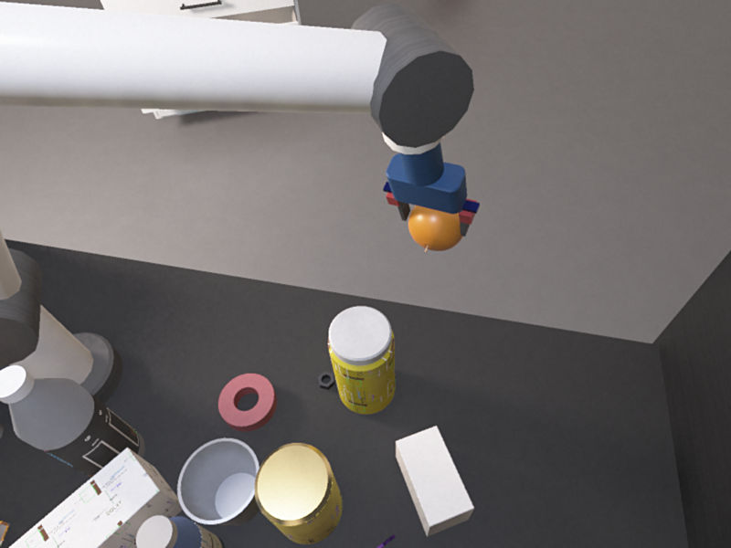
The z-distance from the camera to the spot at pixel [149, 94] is 35.5 cm.
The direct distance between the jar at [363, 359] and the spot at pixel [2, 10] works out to 39.1 cm.
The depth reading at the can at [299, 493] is 44.3 cm.
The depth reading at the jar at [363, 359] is 48.7 cm.
